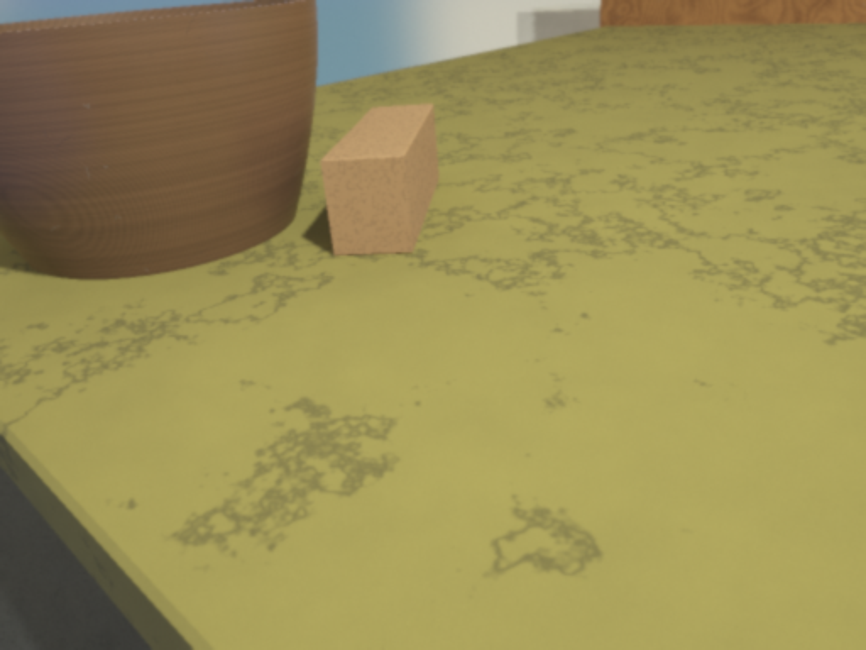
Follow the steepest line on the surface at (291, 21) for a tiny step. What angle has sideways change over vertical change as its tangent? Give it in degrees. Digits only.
5
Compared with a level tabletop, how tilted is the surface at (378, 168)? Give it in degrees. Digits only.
90
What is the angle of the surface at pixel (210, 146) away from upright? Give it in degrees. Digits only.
15
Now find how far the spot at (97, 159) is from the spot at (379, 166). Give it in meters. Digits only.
0.106
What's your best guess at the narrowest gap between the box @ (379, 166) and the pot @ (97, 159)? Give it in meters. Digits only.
0.018
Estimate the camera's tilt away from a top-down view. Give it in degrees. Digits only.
63
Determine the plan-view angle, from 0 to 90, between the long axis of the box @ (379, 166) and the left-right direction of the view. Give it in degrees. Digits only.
84
